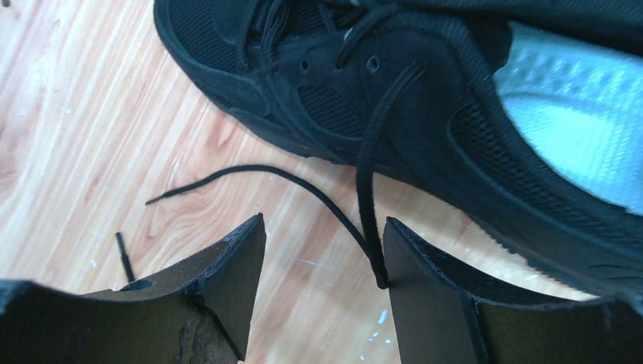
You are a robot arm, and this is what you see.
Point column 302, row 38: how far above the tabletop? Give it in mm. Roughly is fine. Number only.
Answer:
85
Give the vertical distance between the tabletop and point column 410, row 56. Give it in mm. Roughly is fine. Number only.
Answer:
103
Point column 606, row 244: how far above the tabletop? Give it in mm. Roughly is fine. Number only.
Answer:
87
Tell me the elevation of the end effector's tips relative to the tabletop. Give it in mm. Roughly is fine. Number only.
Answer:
44
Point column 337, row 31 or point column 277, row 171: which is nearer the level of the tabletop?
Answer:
point column 277, row 171
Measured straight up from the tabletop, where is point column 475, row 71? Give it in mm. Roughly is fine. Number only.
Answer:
105
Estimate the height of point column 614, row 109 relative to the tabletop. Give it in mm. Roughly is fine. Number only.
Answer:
50
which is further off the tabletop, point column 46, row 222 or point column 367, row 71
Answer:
point column 367, row 71
